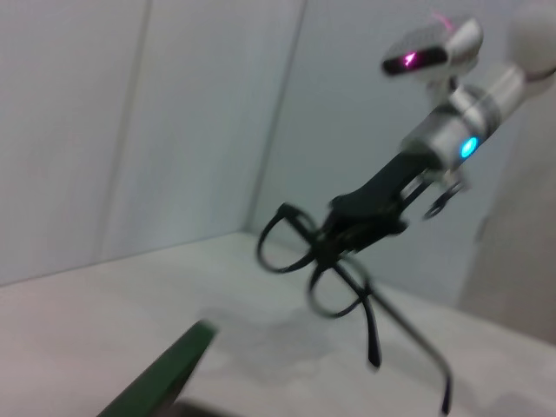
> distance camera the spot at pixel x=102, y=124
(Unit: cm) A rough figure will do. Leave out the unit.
58
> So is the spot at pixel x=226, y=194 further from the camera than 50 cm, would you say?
yep
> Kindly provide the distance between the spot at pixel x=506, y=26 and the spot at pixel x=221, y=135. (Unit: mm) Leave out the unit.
457
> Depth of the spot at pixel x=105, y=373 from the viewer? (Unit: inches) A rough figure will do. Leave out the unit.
17
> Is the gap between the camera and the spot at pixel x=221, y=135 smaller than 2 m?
yep
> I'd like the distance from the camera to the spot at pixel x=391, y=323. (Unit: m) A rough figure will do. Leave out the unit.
0.72
